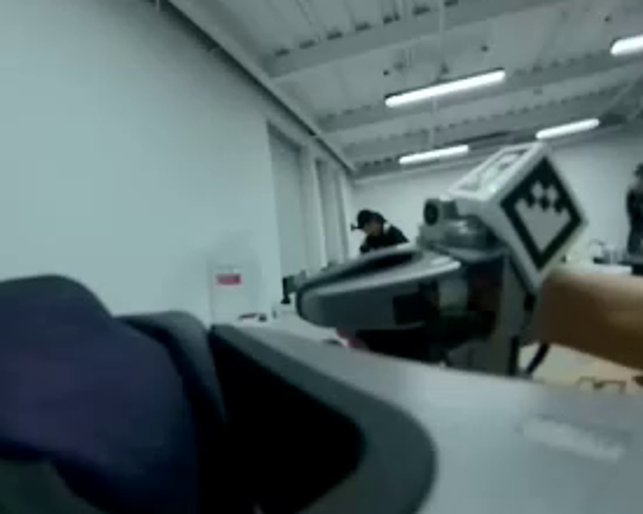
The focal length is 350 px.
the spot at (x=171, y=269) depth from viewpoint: 2.01 m
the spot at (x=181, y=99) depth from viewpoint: 2.09 m
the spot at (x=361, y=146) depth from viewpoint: 5.65 m
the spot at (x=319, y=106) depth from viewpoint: 4.58 m
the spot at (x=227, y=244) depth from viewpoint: 2.31 m
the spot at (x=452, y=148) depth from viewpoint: 5.68 m
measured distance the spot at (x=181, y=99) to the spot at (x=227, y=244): 1.05 m
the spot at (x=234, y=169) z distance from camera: 2.80 m
